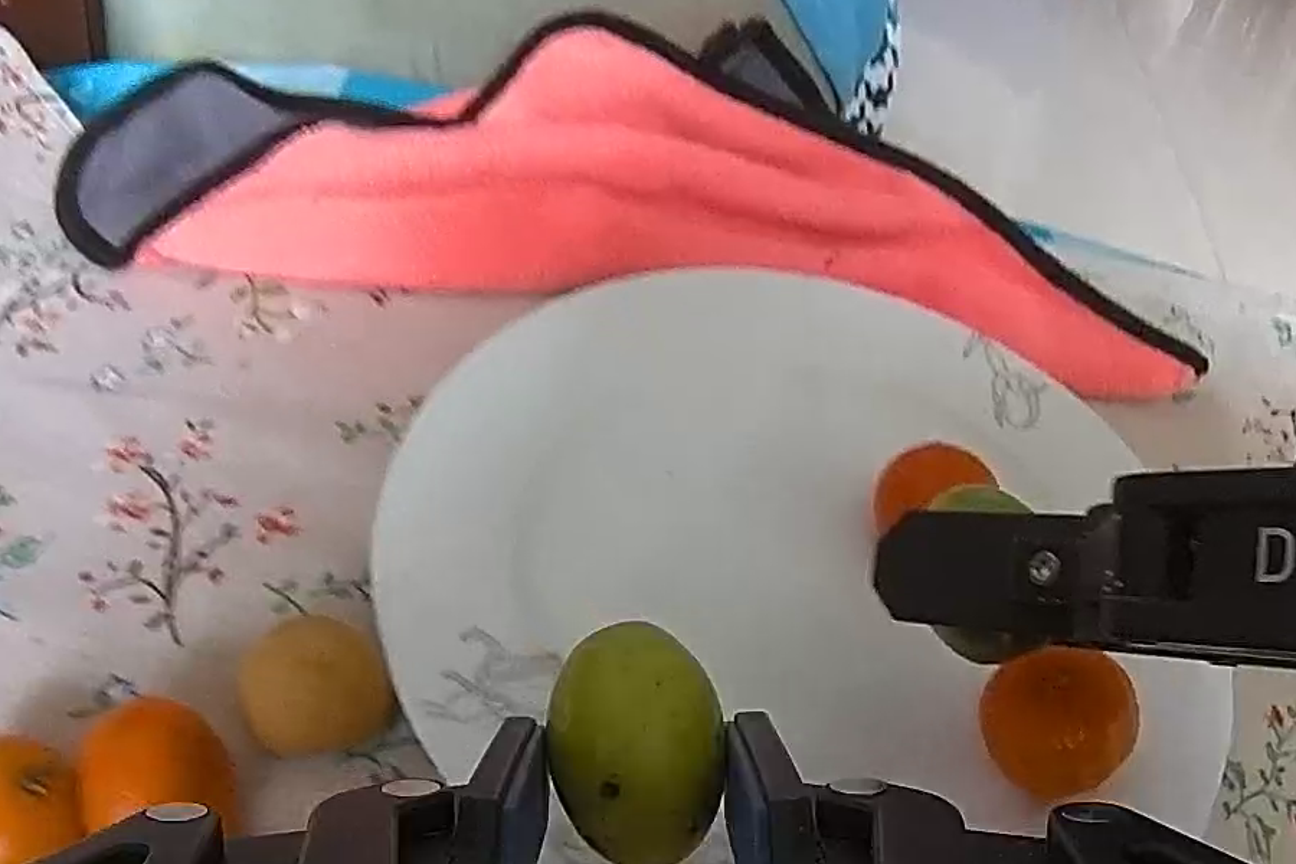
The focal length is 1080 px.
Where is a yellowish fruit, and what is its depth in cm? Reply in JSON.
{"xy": [310, 686], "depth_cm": 19.3}
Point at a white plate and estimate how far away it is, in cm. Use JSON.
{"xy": [670, 452], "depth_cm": 26.5}
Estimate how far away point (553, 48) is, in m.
0.33
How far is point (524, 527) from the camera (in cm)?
24.1
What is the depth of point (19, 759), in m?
0.16
